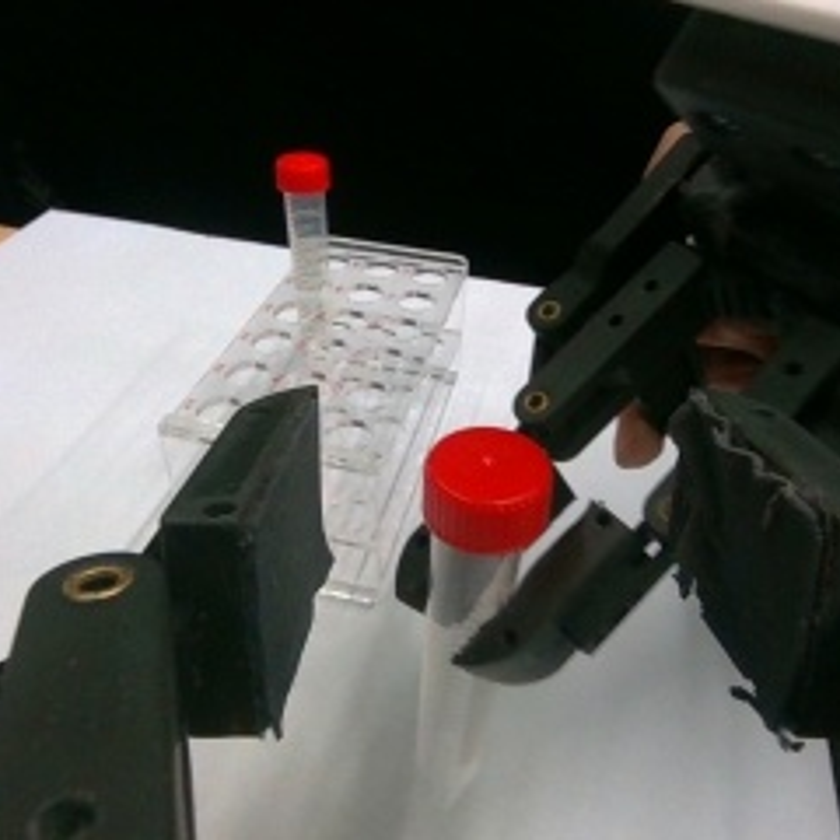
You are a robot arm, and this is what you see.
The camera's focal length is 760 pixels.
### check: width of the red cap at column 488, row 470 < 1 centimeter? Write 1 for yes and 0 for no.
0

